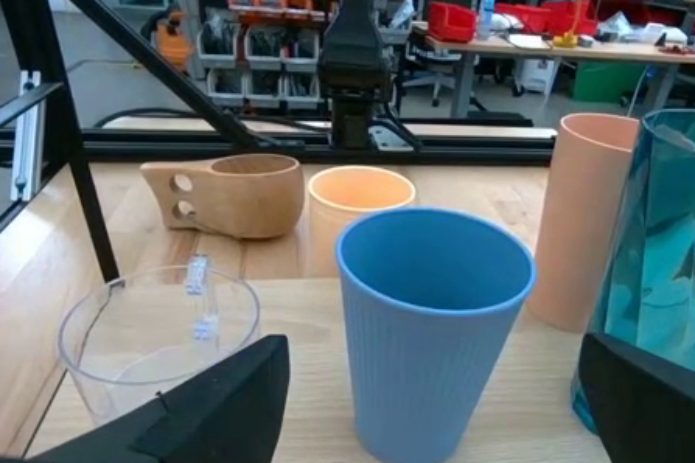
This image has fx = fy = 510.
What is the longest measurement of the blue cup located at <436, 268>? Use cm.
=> ~11.4 centimetres
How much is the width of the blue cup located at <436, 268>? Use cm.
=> ~6.7 centimetres
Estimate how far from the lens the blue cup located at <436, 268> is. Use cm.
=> ~25.0 centimetres
